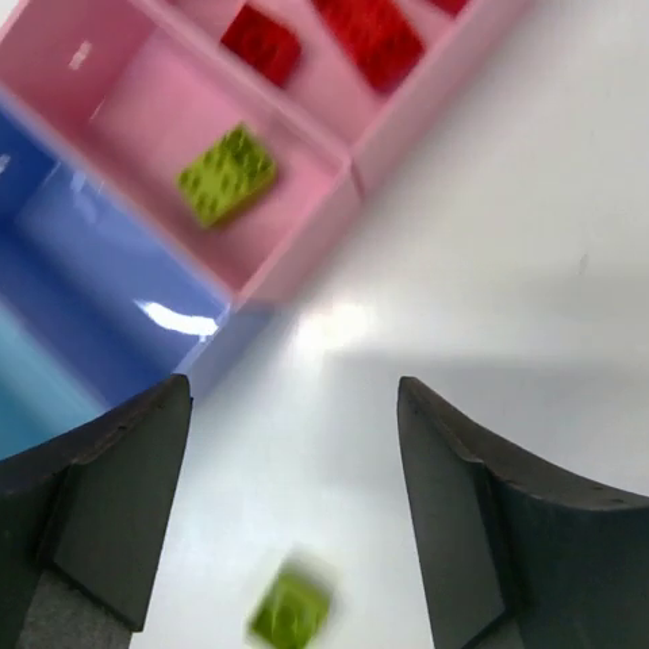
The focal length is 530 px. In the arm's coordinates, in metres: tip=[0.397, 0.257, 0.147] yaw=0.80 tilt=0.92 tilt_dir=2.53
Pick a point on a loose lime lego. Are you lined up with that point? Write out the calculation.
Loose lime lego: pixel (290, 611)
Where the gripper would land if it went straight down: (353, 366)
Error right in the image: about -0.031 m
Error up in the image: about -0.123 m
Image right, in the arm's axes = (cos(yaw), sin(yaw)) = (cos(0.80), sin(0.80)) = (0.697, 0.717)
Image up, in the arm's axes = (-sin(yaw), cos(yaw)) = (-0.717, 0.697)
Move = error right * image right + error up * image up = -0.031 * (0.697, 0.717) + (-0.123) * (-0.717, 0.697) = (0.067, -0.108) m
New position = tip + move = (0.397, 0.257) + (0.067, -0.108) = (0.464, 0.149) m
Length of the move = sqrt(0.067^2 + (-0.108)^2) = 0.127 m
Lined up (within 0.02 m)? 0.127 >= 0.02, so no
